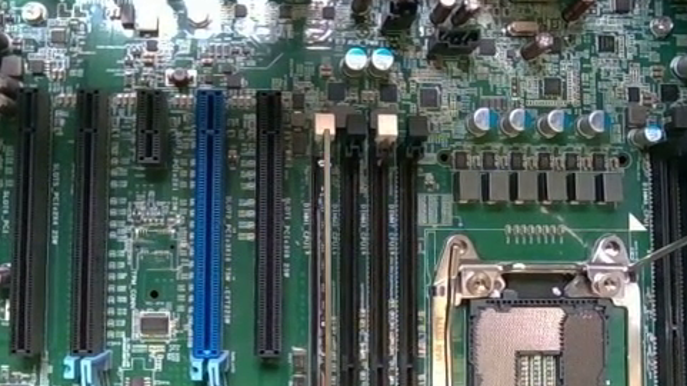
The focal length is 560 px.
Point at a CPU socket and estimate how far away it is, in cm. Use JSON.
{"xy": [539, 369], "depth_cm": 19.8}
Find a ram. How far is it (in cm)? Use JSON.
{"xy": [324, 290], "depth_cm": 19.2}
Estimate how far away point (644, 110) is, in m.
0.206
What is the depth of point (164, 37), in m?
0.202
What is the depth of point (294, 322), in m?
0.198
